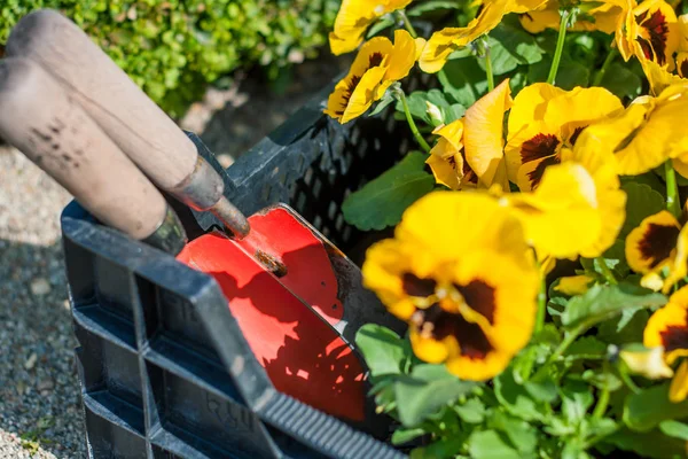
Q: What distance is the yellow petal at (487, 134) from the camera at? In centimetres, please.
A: 61.4 cm
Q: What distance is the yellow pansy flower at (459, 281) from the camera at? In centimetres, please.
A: 53.1 cm
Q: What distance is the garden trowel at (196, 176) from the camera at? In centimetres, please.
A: 57.6 cm
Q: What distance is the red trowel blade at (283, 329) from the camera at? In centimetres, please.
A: 64.0 cm
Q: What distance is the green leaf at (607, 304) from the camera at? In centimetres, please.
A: 54.3 cm
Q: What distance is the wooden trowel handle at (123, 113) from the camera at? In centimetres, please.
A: 54.6 cm
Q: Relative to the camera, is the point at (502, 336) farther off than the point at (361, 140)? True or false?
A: false
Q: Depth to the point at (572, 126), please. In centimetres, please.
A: 61.4 cm
